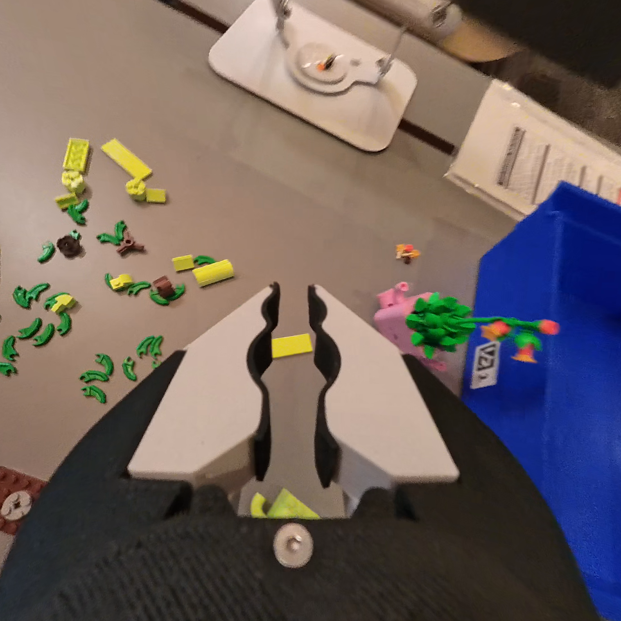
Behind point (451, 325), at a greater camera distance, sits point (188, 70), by 11.7 centimeters.
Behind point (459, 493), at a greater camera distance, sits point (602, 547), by 22.8 centimeters.
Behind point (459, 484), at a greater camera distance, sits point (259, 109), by 30.2 centimeters.
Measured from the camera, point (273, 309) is 12.5 centimeters away.
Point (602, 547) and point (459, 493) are 36.0 centimeters apart.
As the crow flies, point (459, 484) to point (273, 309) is 8.2 centimeters.
